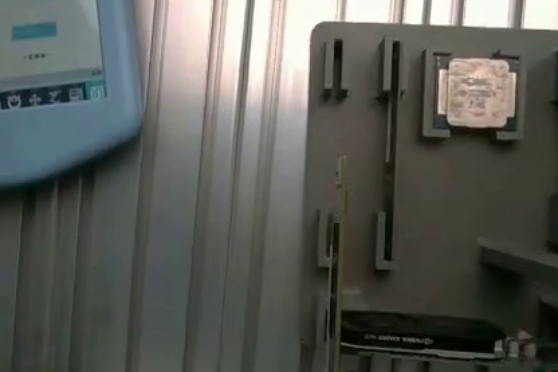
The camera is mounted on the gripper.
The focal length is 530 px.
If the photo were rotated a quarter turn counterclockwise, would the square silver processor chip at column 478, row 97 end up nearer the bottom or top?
top
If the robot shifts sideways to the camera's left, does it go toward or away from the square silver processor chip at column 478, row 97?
away from
